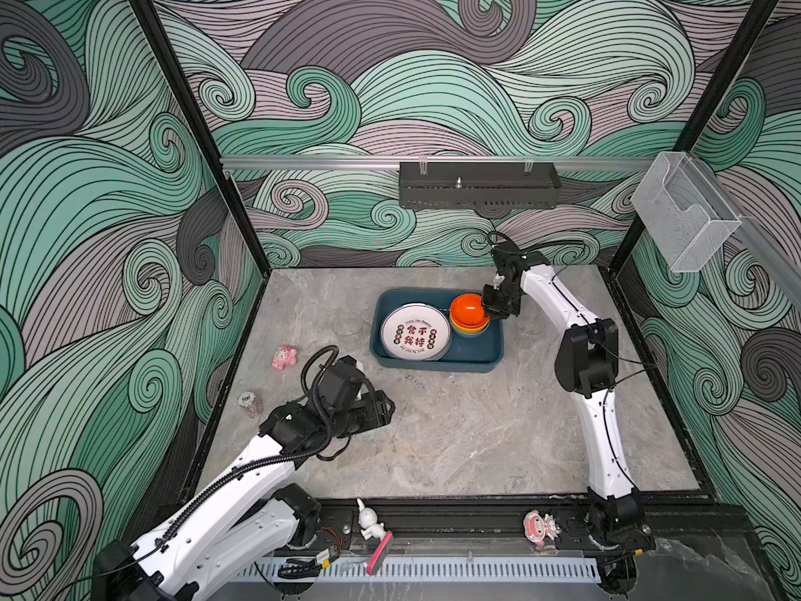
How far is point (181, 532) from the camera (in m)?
0.419
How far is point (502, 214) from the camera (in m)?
1.147
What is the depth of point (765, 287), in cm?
74.1
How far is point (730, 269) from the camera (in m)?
0.823
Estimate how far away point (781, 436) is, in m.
0.707
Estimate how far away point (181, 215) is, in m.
0.860
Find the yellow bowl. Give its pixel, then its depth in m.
(464, 332), 1.030 m
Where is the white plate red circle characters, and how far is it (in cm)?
(417, 332), 104.4 cm
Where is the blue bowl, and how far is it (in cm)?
(459, 333), 103.0 cm
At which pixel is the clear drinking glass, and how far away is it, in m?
(348, 328), 1.053 m
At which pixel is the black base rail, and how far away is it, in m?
(411, 527), 0.760 m
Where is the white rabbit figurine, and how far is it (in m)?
(370, 527), 0.722 m
